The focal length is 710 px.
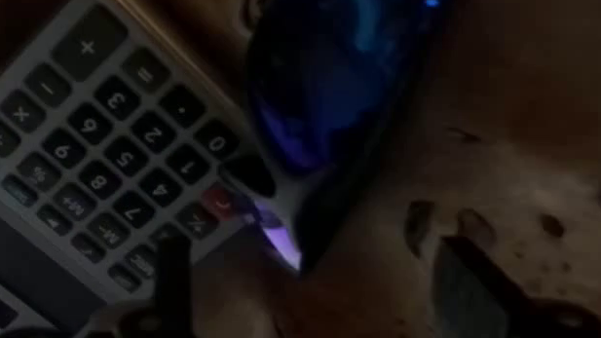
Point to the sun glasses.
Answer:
[334,62]

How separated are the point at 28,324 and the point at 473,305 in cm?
19.7

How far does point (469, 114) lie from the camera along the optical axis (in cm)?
21.4

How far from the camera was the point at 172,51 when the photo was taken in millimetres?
234

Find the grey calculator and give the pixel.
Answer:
(99, 173)

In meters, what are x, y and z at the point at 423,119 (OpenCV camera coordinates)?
(0.036, -0.015, 0.227)

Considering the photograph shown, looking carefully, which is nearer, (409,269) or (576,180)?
(576,180)

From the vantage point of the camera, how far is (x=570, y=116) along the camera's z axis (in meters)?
0.193

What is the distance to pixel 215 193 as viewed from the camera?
0.259 meters

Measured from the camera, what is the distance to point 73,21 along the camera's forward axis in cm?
22.4

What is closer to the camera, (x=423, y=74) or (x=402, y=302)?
(x=423, y=74)

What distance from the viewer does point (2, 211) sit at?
256mm

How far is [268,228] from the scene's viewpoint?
0.828 feet

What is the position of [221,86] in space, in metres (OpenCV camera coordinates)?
(-0.027, -0.028, 0.242)

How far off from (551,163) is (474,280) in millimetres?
64

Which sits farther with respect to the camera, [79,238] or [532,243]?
[79,238]

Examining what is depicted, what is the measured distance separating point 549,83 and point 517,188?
3.4 centimetres

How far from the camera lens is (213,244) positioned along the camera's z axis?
270mm

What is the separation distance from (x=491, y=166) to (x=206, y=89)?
9.3 cm
